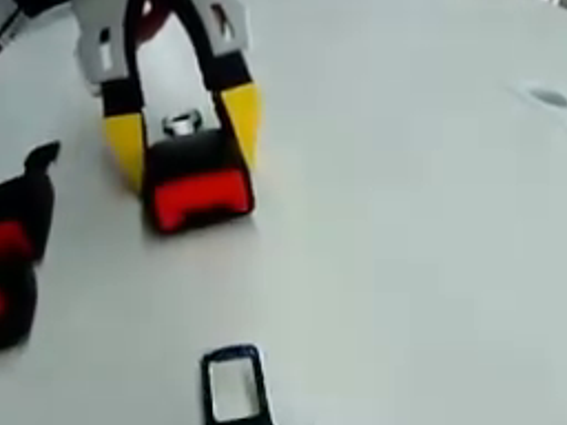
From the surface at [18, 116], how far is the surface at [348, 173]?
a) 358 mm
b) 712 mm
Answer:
a)
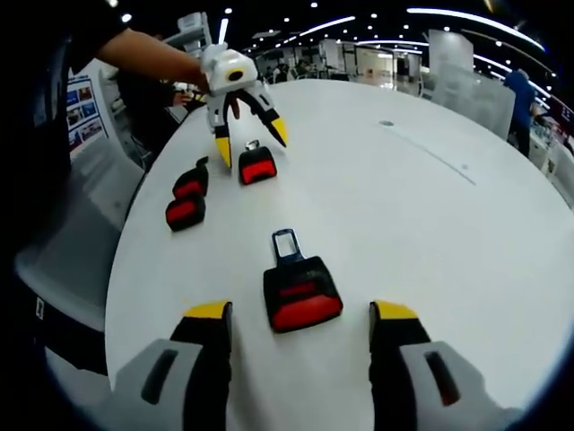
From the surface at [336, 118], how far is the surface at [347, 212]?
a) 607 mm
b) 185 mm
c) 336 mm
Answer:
c)
